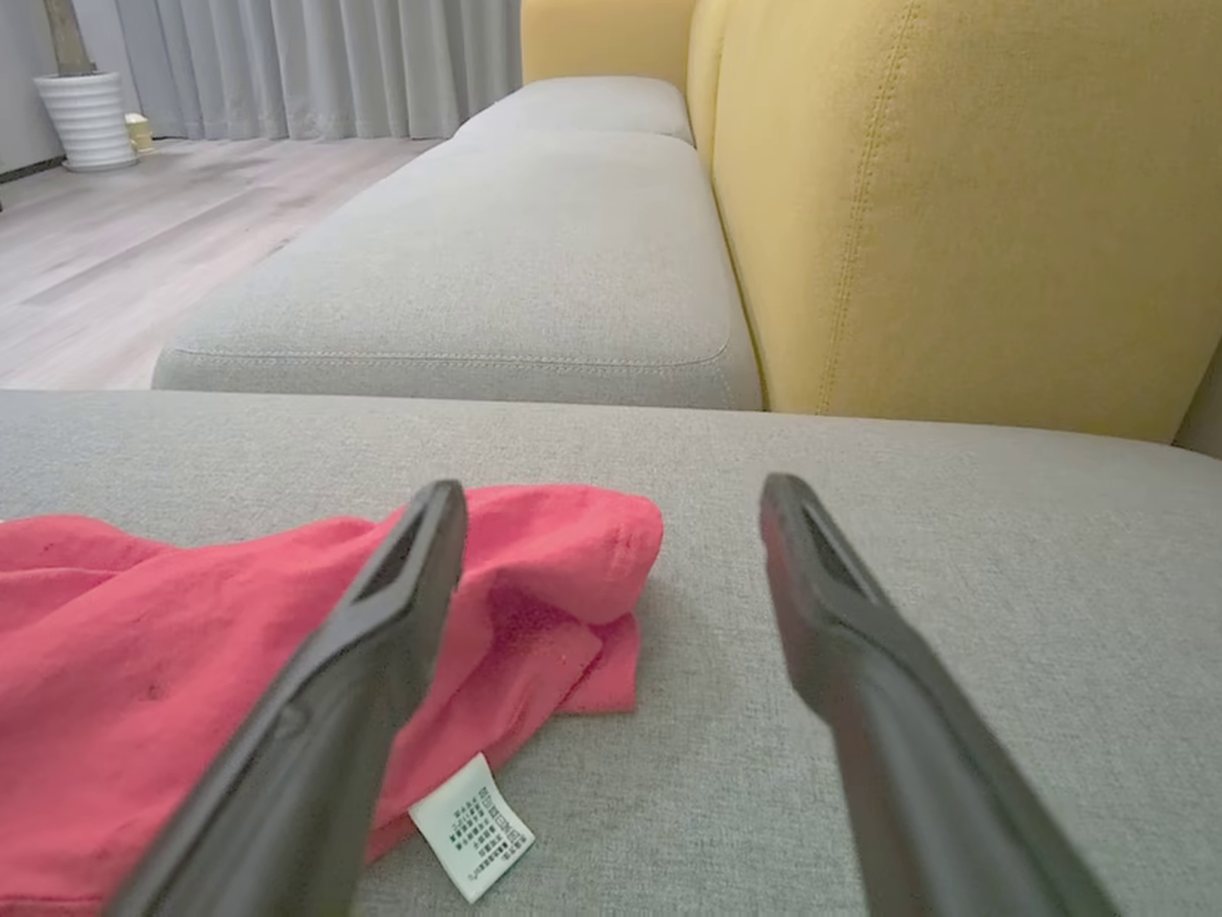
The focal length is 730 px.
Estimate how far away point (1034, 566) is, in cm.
32.8
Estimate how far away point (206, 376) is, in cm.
63.9
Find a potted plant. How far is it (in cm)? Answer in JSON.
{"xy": [77, 91], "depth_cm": 290.6}
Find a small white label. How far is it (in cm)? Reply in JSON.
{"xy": [473, 830], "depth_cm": 21.4}
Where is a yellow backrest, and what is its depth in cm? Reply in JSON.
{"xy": [1007, 113], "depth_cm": 45.0}
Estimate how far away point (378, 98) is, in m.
3.605
